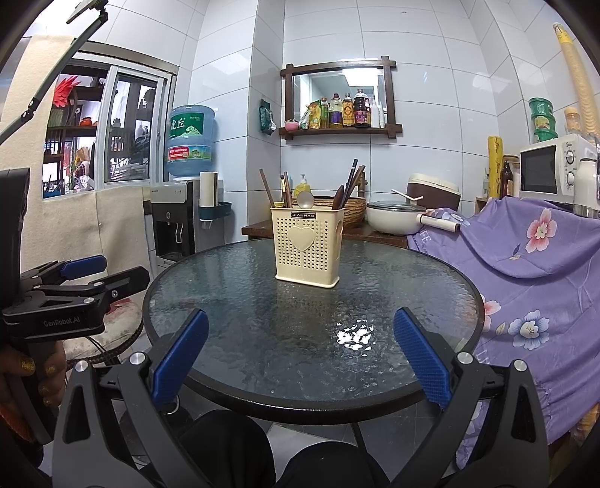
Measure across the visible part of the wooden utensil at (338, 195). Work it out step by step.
Physical span ≈ 5.0 cm
Opposite edges: (335, 210), (342, 185)
Span in pixels = √((342 - 335)² + (210 - 185)²) = 26 px
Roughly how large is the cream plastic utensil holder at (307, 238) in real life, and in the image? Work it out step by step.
Physical span ≈ 13.8 cm
Opposite edges: (274, 245), (340, 248)
Span in pixels = √((340 - 274)² + (248 - 245)²) = 66 px
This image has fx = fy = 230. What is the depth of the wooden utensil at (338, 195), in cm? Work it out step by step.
Depth = focal length × physical span / span in pixels = 230 × 5.0 / 26 = 44.2 cm
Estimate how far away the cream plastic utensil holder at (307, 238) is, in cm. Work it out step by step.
Depth = focal length × physical span / span in pixels = 230 × 13.8 / 66 = 48.1 cm
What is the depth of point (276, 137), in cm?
141.6
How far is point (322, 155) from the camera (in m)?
1.401
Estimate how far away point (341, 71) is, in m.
1.212
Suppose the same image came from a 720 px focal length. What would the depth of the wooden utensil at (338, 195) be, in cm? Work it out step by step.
Depth = focal length × physical span / span in pixels = 720 × 5.0 / 26 = 138.5 cm
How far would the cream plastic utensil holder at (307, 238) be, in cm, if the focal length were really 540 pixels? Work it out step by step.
Depth = focal length × physical span / span in pixels = 540 × 13.8 / 66 = 112.9 cm
